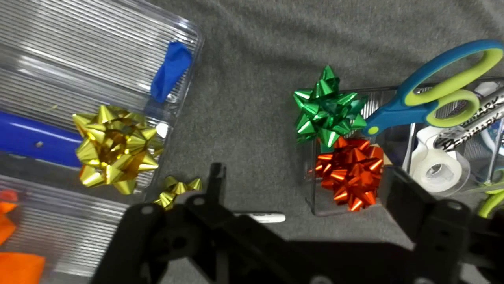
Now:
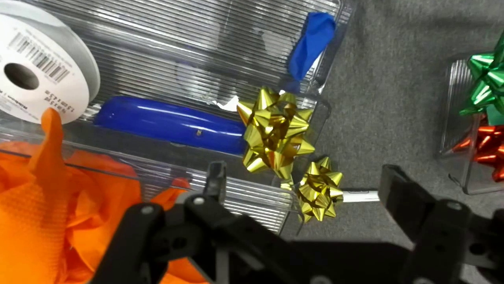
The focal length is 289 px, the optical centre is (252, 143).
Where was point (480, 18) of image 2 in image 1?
[323, 63]
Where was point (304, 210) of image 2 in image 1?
hidden
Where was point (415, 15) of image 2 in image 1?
[267, 55]
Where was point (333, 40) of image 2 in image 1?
[192, 68]
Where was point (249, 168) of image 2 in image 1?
[85, 182]
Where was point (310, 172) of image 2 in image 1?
[177, 193]
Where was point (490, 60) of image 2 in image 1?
[308, 95]
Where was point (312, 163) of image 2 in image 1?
[181, 183]
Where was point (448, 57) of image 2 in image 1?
hidden
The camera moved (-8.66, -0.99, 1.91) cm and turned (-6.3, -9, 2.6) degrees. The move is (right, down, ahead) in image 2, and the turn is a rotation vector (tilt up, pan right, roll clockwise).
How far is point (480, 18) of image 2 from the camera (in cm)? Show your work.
Match in image 1: (323, 63)
Lens distortion: small
Corrected for the turn = (323, 63) rotated by (6.3, 9, -2.6) degrees = (373, 18)
Disparity in x = 373 - 480 = -107 px
Pixels from centre = 373 - 252 = 121 px
Depth = (focal length * move right - pixels from centre * move ahead) / disparity = (289 * (-8.66) - 121 * 1.91) / (-107) = (-2502.74 - 231.11) / (-107) = -2733.85 / (-107) = 25.6 cm
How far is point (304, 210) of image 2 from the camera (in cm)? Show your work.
Match in image 1: hidden, so can't triangulate
Estimated depth ≈ 29.2 cm
